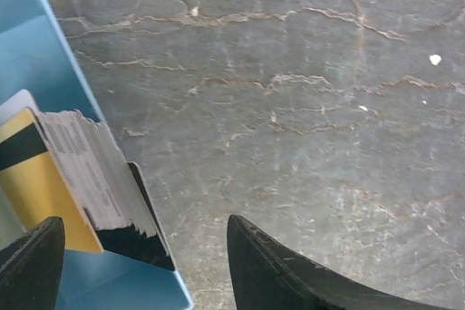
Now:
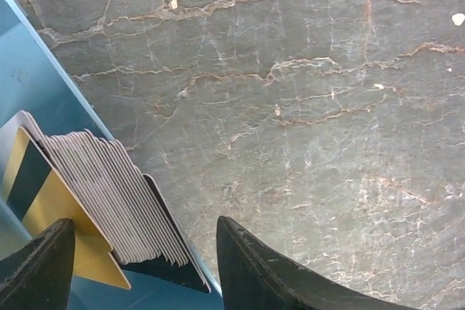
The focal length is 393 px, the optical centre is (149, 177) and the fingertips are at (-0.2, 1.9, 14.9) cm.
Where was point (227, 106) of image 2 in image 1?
[229, 107]
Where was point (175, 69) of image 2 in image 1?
[188, 68]
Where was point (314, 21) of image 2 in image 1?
[314, 44]
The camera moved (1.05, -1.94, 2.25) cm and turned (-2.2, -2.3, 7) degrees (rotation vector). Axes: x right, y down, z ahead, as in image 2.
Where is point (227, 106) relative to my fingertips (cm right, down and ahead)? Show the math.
Match in image 1: (229, 107)
Lens distortion: small
Corrected for the turn = (229, 107) rotated by (2.2, 2.3, -7) degrees = (236, 80)
Parallax in y = 80 - 106 = -26 px
Pixels from centre = 80 - 177 = -97 px
Depth = (focal length · move down - pixels from centre · move ahead) / parallax = (393 · (-1.94) - (-97) · 2.25) / (-26) = (-762.42 - (-218.25)) / (-26) = -544.17 / (-26) = 20.9 cm
Right of the camera = (x - centre x) · depth / focal length = (227 - 149) · 20.9 / 393 = 4.1 cm
Down from the camera = (y - centre y) · depth / focal length = (106 - 177) · 20.9 / 393 = -3.8 cm
Offset = (right, down, depth) - fingertips = (4.1, -3.8, 20.9) - (-0.2, 1.9, 14.9) = (4.3, -5.7, 6.0) cm
Between the fingers? no
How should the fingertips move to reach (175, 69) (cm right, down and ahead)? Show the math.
Match in image 1: (188, 68)
Lens distortion: small
Corrected for the turn = (188, 68) rotated by (2.2, 2.3, -7) degrees = (190, 46)
Parallax in y = 46 - 69 = -23 px
Pixels from centre = 46 - 177 = -131 px
Depth = (focal length · move down - pixels from centre · move ahead) / parallax = (393 · (-1.94) - (-131) · 2.25) / (-23) = (-762.42 - (-294.75)) / (-23) = -467.67 / (-23) = 20.3 cm
Right of the camera = (x - centre x) · depth / focal length = (175 - 149) · 20.3 / 393 = 1.3 cm
Down from the camera = (y - centre y) · depth / focal length = (69 - 177) · 20.3 / 393 = -5.6 cm
Offset = (right, down, depth) - fingertips = (1.3, -5.6, 20.3) - (-0.2, 1.9, 14.9) = (1.5, -7.5, 5.4) cm
Between the fingers? no
